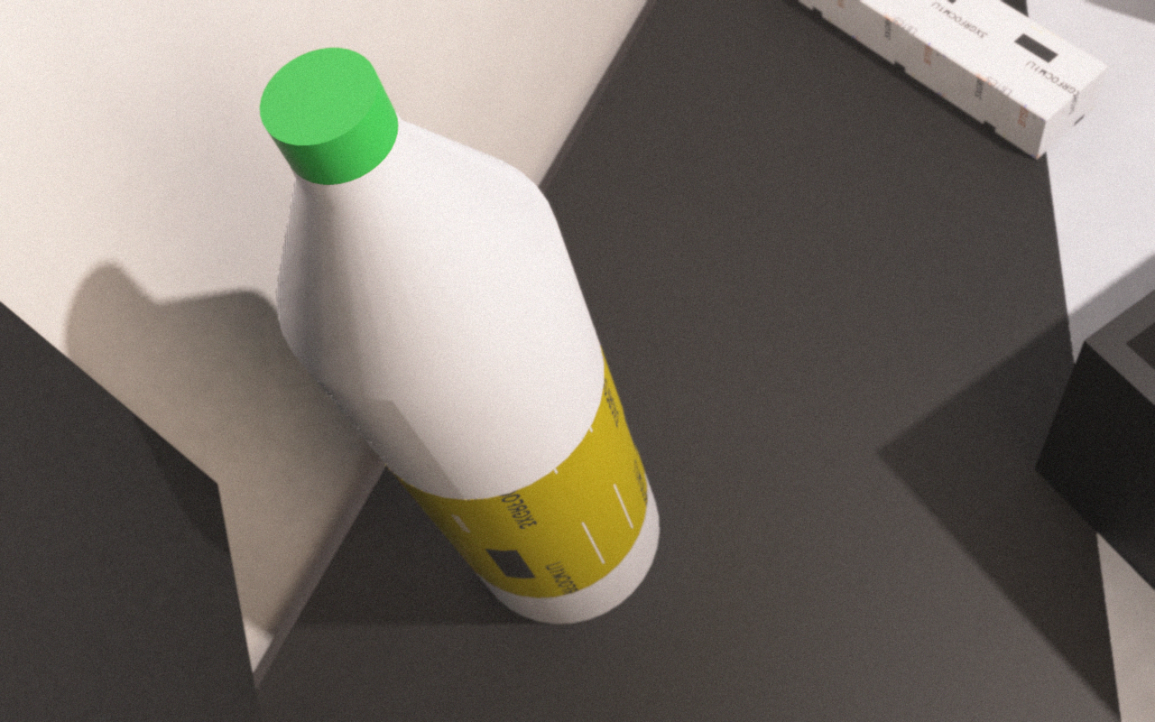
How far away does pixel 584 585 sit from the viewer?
1.640ft

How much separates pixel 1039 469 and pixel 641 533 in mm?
179

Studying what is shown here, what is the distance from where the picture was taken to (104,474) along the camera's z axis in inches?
15.26

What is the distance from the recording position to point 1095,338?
42.7 centimetres

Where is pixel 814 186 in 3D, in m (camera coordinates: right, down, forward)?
(0.123, -0.091, 0.623)

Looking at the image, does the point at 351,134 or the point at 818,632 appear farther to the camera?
the point at 818,632

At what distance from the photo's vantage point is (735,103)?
65.7cm

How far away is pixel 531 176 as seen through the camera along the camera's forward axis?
67.5 cm

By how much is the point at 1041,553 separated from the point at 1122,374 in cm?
12.4

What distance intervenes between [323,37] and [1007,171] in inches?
13.59

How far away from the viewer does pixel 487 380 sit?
34.0 centimetres

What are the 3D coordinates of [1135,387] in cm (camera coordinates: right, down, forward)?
(19.4, 0.9, 41.6)

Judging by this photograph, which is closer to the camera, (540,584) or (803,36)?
(540,584)

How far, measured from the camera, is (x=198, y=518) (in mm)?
455

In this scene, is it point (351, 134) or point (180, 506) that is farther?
point (180, 506)

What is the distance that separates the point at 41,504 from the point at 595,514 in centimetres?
19.6

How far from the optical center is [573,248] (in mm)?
632

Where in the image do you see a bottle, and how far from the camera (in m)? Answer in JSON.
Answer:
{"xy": [457, 342], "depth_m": 0.329}
